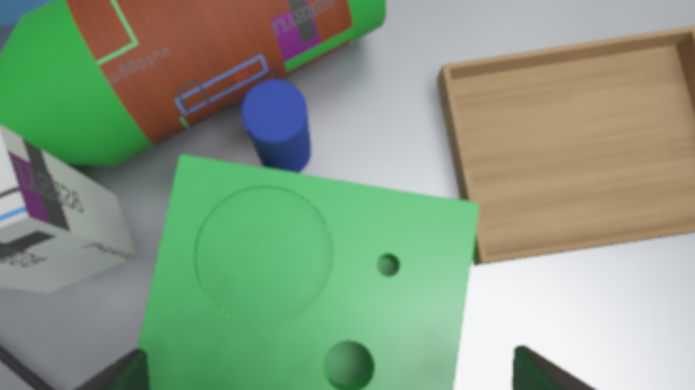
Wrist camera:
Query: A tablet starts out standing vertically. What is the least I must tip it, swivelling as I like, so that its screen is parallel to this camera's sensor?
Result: about 77°
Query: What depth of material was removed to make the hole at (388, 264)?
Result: about 1.7 centimetres
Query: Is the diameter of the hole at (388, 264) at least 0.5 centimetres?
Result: yes
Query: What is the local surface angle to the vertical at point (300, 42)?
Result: about 18°
